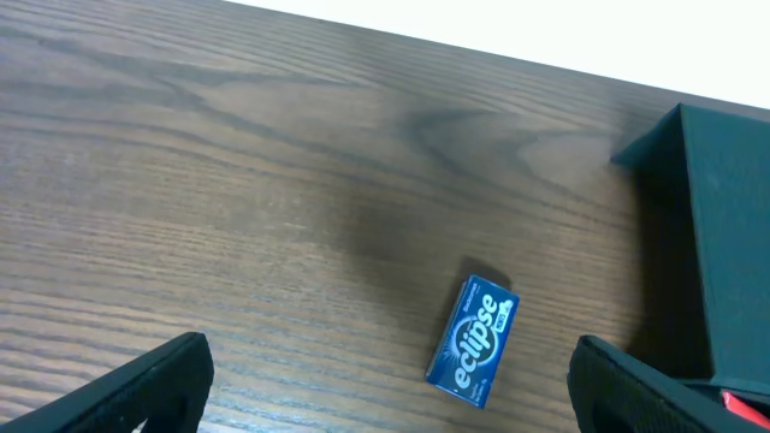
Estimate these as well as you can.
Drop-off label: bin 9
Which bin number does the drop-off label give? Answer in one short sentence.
The label gives bin 9.
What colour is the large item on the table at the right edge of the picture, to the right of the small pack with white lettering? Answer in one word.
Green
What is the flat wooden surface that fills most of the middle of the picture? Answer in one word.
Table
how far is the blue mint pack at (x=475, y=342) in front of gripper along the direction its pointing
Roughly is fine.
122 mm or so.
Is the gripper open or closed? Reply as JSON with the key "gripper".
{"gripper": "open"}
